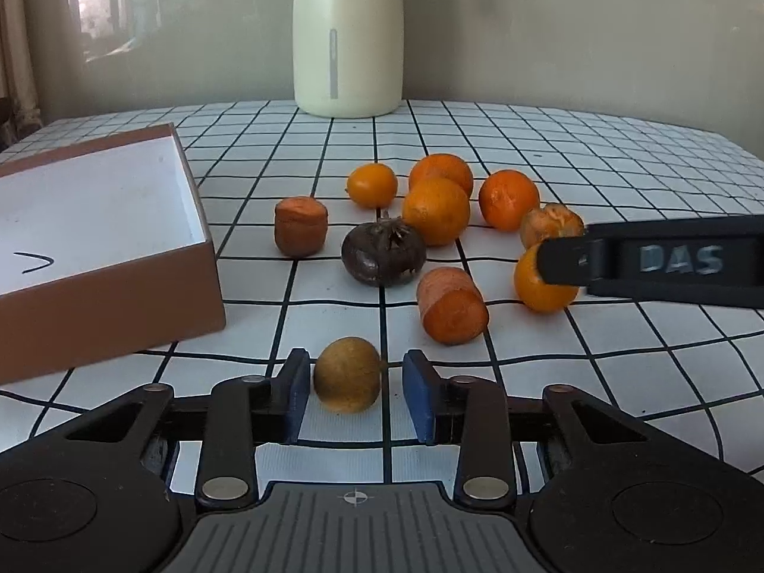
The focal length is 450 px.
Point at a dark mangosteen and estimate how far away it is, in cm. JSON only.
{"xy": [383, 254], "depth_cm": 21.3}
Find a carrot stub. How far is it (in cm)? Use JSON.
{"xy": [300, 226], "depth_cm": 23.8}
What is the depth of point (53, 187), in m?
0.298
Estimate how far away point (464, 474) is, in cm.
6.5
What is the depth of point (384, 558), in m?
0.047
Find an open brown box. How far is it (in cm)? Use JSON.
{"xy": [59, 223], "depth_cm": 27.7}
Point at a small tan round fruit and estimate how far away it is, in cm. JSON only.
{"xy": [348, 382], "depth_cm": 14.8}
